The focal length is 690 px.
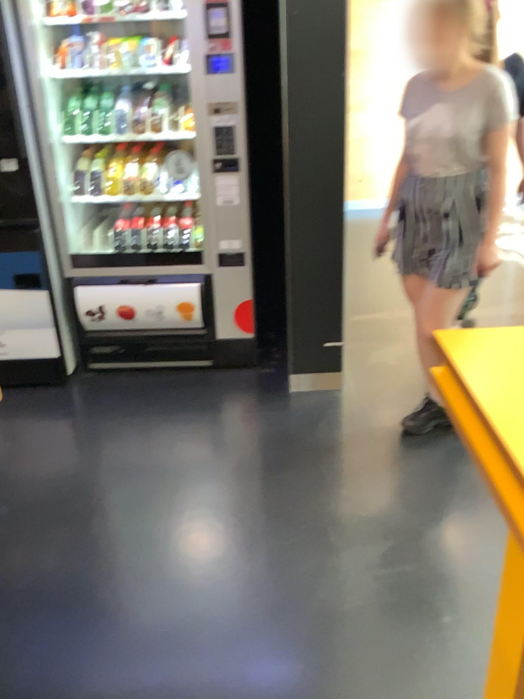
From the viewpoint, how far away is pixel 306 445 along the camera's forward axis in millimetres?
2786

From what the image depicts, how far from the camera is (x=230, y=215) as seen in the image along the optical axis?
10.4 ft

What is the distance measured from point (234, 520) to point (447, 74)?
168 centimetres

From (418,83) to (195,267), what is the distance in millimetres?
1317

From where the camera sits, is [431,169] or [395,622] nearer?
[395,622]

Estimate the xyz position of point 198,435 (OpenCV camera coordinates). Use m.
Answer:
(-0.27, 0.36, 2.89)

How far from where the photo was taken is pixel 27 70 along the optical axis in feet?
9.59

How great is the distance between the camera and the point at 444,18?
2256mm

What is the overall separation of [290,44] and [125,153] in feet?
3.54

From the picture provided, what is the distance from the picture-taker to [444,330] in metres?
2.03

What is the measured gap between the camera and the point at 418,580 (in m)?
2.08

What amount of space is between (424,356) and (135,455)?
126 centimetres

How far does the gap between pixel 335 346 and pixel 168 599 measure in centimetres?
156

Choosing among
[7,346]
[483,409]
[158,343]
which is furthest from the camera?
[158,343]

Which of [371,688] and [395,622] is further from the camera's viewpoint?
[395,622]

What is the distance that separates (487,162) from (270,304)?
5.68 ft

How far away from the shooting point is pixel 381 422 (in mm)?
2922

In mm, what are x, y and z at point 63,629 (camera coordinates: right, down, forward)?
(-566, 797, 1947)

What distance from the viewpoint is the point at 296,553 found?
87.0 inches

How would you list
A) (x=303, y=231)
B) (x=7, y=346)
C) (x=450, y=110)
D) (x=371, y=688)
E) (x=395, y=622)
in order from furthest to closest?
(x=7, y=346)
(x=303, y=231)
(x=450, y=110)
(x=395, y=622)
(x=371, y=688)

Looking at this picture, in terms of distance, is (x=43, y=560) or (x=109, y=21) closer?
(x=43, y=560)

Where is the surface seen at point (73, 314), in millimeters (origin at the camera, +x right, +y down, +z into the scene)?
(-903, -169, 3309)

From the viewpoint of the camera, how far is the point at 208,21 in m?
2.85
